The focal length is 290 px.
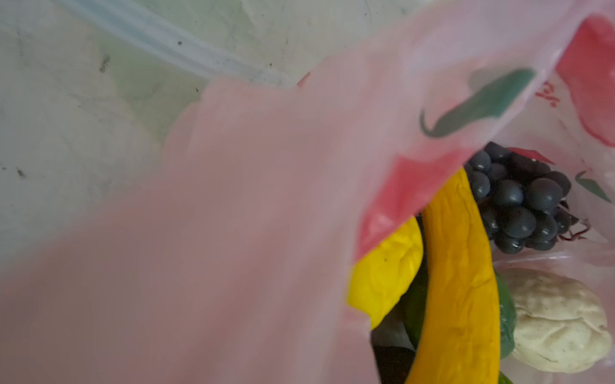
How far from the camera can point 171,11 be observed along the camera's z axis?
5.75 inches

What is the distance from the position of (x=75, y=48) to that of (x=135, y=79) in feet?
0.08

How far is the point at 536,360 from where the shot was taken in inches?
5.94

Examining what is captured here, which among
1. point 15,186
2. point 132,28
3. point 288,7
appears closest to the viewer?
point 15,186

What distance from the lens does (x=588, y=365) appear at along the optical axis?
147 millimetres

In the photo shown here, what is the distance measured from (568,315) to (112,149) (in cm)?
23.5

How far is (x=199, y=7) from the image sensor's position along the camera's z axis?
5.98 inches

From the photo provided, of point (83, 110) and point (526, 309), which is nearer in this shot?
point (83, 110)

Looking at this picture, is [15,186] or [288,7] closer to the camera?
[15,186]

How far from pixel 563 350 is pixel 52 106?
0.26 m

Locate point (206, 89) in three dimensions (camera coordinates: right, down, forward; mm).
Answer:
(-51, -49, 149)

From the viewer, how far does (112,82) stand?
0.13 m

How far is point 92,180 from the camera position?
12.6 centimetres

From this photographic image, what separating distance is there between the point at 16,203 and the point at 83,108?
4.2 cm

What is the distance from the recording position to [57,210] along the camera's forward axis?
0.394ft

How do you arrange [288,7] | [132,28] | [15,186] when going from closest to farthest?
[15,186] < [132,28] < [288,7]

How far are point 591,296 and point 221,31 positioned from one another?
0.24 m

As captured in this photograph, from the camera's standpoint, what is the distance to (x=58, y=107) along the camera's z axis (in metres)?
0.12

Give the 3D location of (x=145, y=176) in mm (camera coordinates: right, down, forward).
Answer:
(-73, -7, 134)

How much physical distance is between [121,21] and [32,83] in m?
0.04

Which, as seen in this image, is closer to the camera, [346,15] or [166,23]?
[166,23]

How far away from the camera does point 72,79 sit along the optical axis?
0.13 meters

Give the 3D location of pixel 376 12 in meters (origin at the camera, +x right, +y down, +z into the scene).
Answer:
(0.050, -0.121, 0.206)
